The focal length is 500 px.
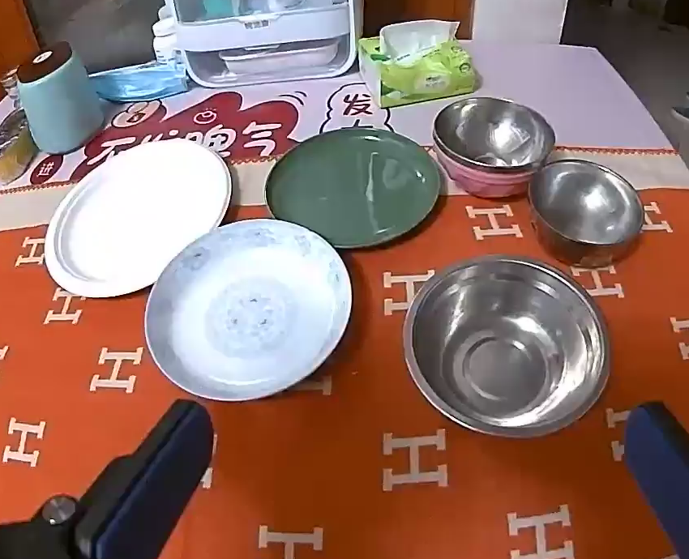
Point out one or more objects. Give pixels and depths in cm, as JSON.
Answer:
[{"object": "tissue box", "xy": [417, 62], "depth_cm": 57.8}, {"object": "counter", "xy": [335, 512], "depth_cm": 32.6}]

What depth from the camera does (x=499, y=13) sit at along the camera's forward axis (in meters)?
0.69

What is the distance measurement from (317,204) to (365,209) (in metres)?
0.05

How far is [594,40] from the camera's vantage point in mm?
2173

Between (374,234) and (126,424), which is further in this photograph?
(374,234)

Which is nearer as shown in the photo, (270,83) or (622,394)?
(622,394)

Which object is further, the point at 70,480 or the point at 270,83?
the point at 270,83

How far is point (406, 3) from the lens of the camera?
69.4 centimetres

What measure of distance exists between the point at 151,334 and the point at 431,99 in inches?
17.62

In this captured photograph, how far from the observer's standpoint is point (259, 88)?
0.67 meters

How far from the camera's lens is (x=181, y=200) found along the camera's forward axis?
531mm

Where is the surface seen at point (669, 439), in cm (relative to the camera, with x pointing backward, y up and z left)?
(-8.3, -3.5, -6.6)

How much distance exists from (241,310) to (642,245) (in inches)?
15.58

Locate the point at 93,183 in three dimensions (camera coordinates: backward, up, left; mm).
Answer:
(-552, 113, 315)

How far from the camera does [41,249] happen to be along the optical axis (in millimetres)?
513

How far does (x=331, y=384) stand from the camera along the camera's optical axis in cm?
38.8

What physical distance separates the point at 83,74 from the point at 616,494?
0.78 m

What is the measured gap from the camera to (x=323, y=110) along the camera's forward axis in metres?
0.61
